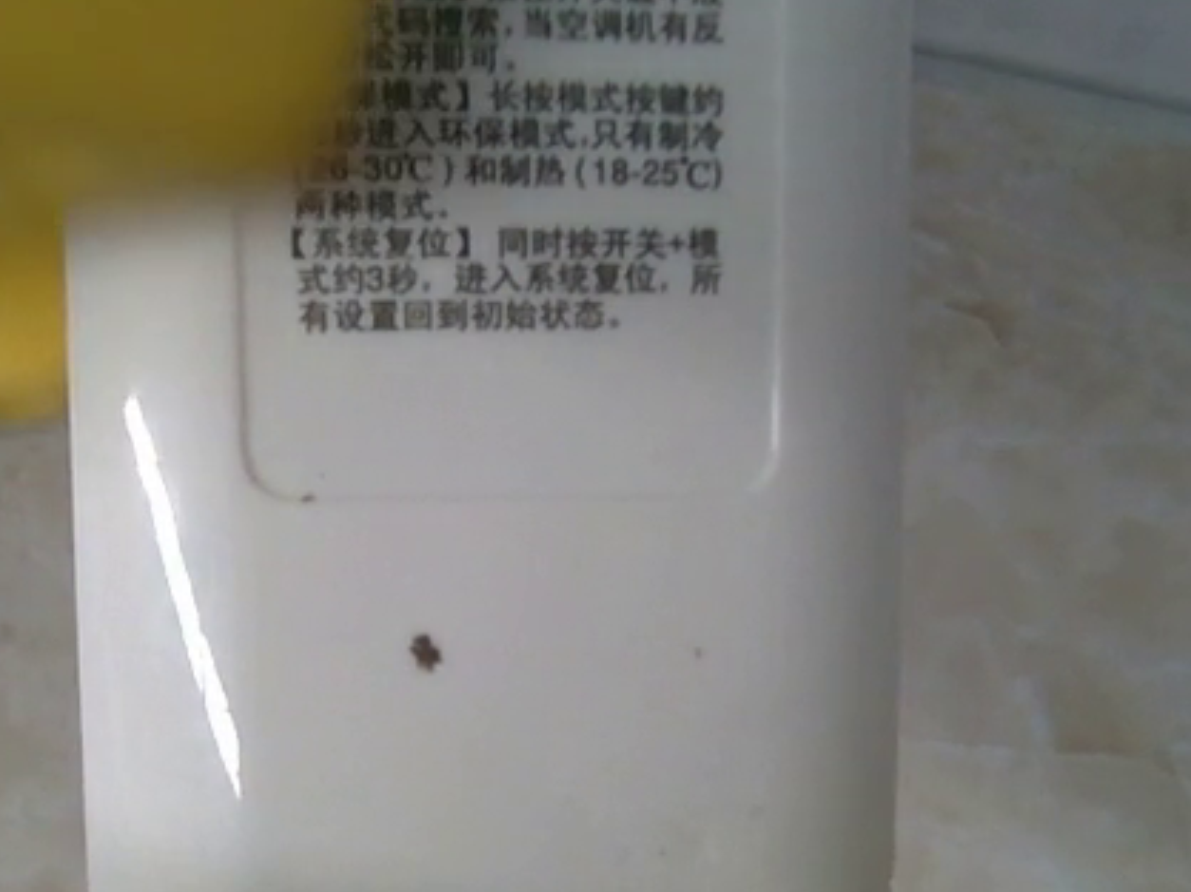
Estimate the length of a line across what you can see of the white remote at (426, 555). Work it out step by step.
Actual size ≈ 5.2 cm
Edge pixels: (75, 555), (898, 555)
Size in the image = 898 - 75 = 823 px
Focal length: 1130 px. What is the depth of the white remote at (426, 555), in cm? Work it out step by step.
Depth = focal length × actual size / size in the image = 1130 × 5.2 / 823 = 7.1 cm
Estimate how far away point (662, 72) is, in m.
0.067
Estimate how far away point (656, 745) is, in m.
0.068
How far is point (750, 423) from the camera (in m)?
0.068
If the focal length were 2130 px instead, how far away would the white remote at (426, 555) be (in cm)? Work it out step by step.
Depth = focal length × actual size / size in the image = 2130 × 5.2 / 823 = 13.5 cm
